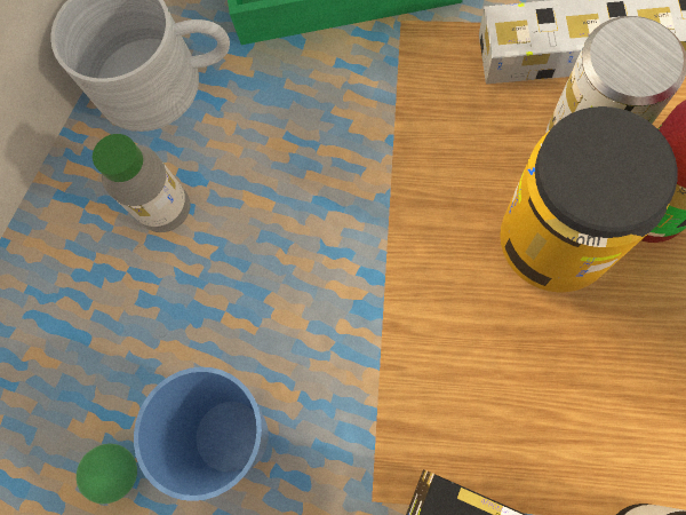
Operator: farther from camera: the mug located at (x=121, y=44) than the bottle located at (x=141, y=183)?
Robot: Yes.
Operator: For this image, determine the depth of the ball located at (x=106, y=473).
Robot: Estimated at 45.8 cm.
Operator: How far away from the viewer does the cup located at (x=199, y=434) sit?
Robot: It's roughly 49.4 cm from the lens.
